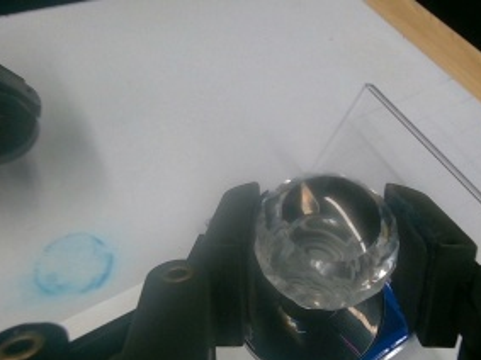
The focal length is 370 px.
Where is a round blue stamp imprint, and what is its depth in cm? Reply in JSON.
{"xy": [75, 262], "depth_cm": 24.6}
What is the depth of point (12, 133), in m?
0.223
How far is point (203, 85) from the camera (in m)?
0.347
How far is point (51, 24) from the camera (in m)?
0.369
